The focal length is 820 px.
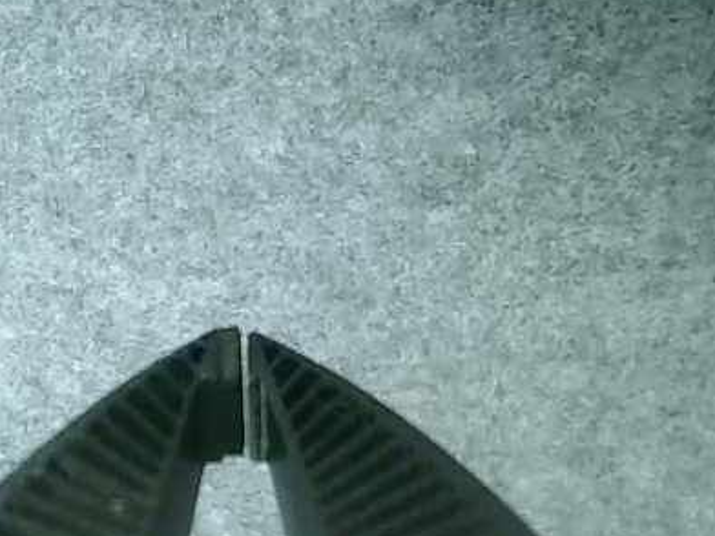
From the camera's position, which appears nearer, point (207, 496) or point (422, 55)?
point (422, 55)

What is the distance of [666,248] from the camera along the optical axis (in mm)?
225

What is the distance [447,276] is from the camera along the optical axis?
22.9 cm

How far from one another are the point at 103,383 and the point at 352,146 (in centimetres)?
10.4

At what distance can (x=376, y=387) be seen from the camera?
24.1 cm

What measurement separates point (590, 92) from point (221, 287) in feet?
0.365

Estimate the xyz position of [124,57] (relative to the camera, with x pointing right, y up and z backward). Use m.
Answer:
(-0.062, 0.056, -0.212)

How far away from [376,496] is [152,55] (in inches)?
6.06

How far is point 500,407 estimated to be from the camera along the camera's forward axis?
241mm

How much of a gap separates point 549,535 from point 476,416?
0.144 ft

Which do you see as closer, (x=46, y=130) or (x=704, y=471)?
(x=46, y=130)

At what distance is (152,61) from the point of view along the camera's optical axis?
21.2 cm

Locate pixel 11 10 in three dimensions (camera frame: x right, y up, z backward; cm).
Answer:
(-9.2, 6.8, -20.9)

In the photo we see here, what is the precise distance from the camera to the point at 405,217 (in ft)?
0.734

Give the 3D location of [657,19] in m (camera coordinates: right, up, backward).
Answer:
(0.073, 0.061, -0.206)

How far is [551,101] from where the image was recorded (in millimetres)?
213

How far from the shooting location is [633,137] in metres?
0.215

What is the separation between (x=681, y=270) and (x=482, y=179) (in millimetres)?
57

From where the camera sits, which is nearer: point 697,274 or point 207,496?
point 697,274

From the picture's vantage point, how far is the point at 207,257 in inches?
9.03

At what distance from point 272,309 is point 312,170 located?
0.138ft
